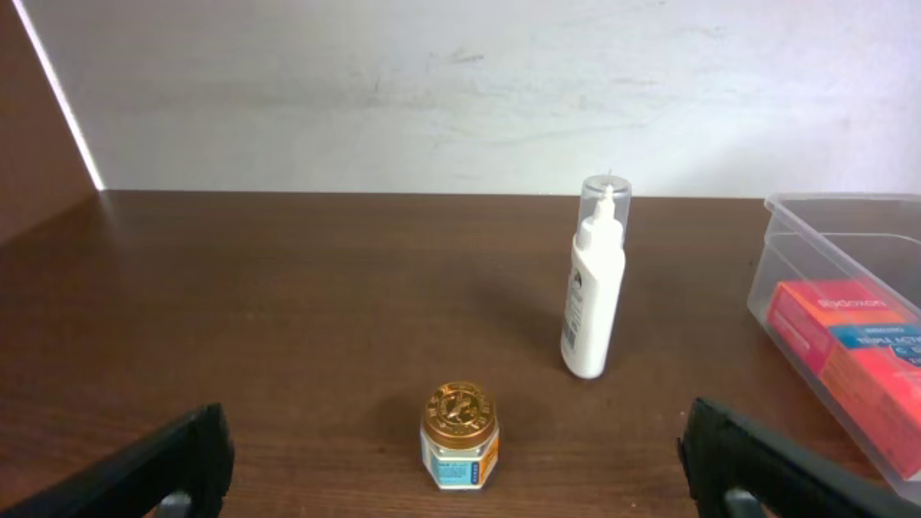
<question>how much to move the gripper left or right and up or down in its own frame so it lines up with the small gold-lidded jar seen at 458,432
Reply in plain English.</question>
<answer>Move 0.003 meters to the left and 0.118 meters down.</answer>
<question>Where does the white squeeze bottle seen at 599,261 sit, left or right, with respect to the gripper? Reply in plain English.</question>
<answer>From what I can see, right.</answer>
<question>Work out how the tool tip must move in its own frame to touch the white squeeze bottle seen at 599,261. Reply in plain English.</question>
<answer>In the end effector's own frame, reaching the white squeeze bottle seen at 599,261 takes a move of 0.085 meters to the right, 0.058 meters down and 0.195 meters forward.</answer>
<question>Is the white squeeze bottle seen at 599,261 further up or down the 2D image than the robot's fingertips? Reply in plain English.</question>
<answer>In the 2D image, the white squeeze bottle seen at 599,261 appears further up.</answer>
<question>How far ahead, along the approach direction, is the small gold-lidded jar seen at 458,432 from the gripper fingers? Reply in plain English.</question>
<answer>Something like 0.111 meters.</answer>
